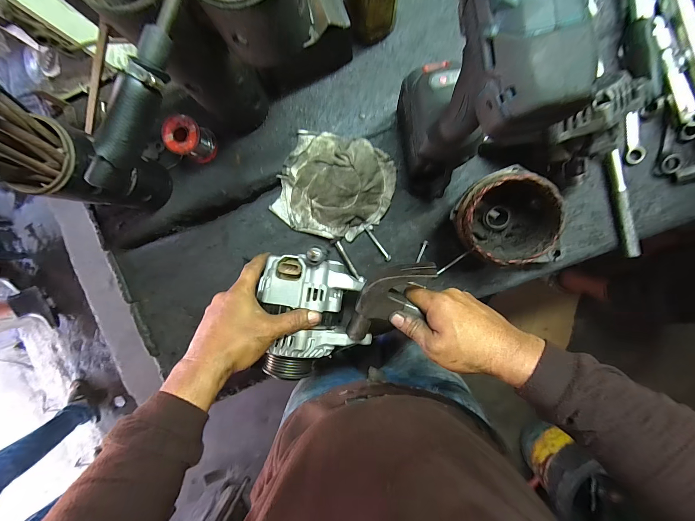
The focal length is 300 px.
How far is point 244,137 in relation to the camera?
0.45 metres

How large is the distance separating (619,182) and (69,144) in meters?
0.65

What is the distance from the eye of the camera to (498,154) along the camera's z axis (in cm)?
43.0

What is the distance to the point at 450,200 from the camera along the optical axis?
0.44 m

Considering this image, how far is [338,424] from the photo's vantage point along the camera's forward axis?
309 mm

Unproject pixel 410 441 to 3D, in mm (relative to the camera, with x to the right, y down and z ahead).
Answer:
(54, 156, 255)

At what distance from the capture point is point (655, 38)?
364 millimetres

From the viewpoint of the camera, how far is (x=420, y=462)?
23.6 cm

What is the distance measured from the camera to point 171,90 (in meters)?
0.44

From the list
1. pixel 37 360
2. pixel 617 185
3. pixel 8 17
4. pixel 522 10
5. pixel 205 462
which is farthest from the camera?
pixel 37 360

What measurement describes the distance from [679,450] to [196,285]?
22.44 inches

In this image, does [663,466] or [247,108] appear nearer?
[663,466]

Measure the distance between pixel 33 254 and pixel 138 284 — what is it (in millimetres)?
1552

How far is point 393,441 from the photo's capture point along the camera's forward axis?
0.26m

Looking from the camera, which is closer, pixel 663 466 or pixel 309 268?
pixel 663 466

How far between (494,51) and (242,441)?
5.049ft

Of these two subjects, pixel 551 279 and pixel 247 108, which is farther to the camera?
pixel 551 279

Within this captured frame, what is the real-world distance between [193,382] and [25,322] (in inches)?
86.67

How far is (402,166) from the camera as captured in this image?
0.44 metres

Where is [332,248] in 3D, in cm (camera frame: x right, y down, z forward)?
(-2.3, -1.9, 46.4)

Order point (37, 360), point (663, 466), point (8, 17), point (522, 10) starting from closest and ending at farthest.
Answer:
point (522, 10), point (663, 466), point (8, 17), point (37, 360)

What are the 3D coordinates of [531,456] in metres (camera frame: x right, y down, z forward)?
(0.680, 0.723, 1.090)

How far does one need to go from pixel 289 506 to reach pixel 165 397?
5.78 inches
